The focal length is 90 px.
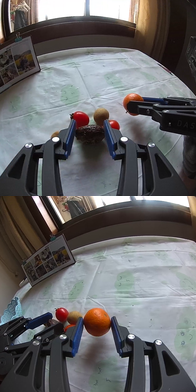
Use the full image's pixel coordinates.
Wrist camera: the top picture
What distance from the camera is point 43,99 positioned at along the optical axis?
0.599 ft

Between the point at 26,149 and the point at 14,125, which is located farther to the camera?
the point at 14,125

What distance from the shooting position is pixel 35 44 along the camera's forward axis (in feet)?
1.509

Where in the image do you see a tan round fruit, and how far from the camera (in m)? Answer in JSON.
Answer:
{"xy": [101, 115], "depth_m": 0.145}

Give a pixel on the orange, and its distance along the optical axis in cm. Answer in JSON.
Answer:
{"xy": [133, 99], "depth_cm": 14.0}

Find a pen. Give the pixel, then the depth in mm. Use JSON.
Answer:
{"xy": [165, 69], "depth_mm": 376}

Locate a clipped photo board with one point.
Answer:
(6,72)

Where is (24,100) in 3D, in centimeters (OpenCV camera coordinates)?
(-17.8, 0.5, 17.5)

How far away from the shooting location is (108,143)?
0.286 ft

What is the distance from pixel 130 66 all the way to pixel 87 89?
0.214 meters

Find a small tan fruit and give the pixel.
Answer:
[55,133]

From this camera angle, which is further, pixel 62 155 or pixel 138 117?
pixel 138 117

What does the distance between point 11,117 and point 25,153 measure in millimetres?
160

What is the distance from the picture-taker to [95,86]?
0.739 feet

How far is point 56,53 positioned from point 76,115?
0.330 m

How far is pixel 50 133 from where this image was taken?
0.132 meters

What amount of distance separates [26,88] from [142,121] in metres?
0.303

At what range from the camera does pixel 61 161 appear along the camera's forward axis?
103mm

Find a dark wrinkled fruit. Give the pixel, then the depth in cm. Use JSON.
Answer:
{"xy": [89, 134], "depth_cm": 10.8}

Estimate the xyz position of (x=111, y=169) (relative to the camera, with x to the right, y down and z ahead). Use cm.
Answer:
(2.2, 10.1, 10.3)

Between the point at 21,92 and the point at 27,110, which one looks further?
the point at 21,92

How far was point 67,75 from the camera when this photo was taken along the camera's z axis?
0.251 metres

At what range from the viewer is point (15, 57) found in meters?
0.191
